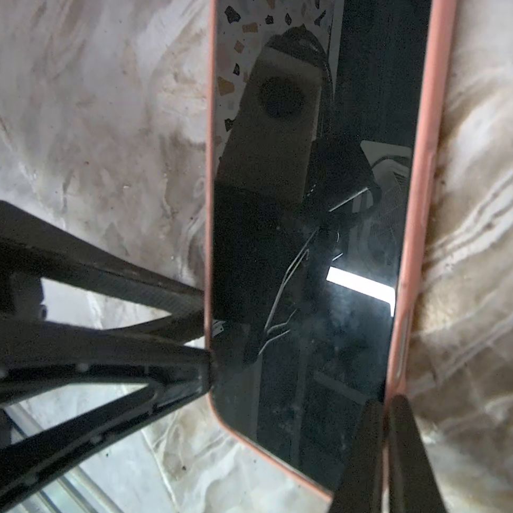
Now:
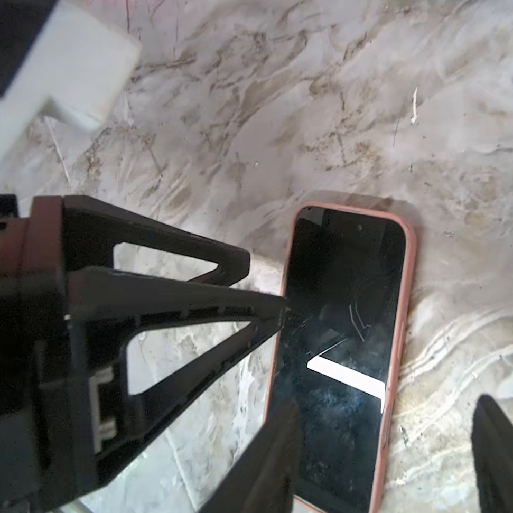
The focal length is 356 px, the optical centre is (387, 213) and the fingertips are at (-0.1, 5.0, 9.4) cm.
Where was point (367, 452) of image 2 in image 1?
[368, 392]
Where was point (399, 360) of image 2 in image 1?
[423, 234]
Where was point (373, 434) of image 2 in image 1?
[377, 362]
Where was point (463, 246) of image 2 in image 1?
out of view
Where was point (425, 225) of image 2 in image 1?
out of view
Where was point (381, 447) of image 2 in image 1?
[392, 383]
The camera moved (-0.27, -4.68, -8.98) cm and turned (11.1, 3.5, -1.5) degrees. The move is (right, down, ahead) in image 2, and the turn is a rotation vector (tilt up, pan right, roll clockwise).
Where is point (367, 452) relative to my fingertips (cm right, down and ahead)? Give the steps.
Same point in image 1: (368, 392)
Lens distortion: small, but non-square pixels can throw off triangulation
Depth: about 17.9 cm
Right of the camera: about -1.0 cm
Down from the camera: about 11.3 cm
Offset = (right, down, depth) - fingertips = (-1.0, 11.3, 17.9) - (-0.1, 5.0, 9.4) = (-0.9, 6.3, 8.5) cm
Is that point where the fingertips would close? no
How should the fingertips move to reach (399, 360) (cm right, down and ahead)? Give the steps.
Same point in image 1: (423, 234)
Lens distortion: small, but non-square pixels can throw off triangulation
Depth: about 18.2 cm
Right of the camera: about 0.6 cm
Down from the camera: about 7.0 cm
Offset = (right, down, depth) - fingertips = (0.6, 7.0, 18.2) - (-0.1, 5.0, 9.4) = (0.7, 2.0, 8.8) cm
Is that point where the fingertips would close? no
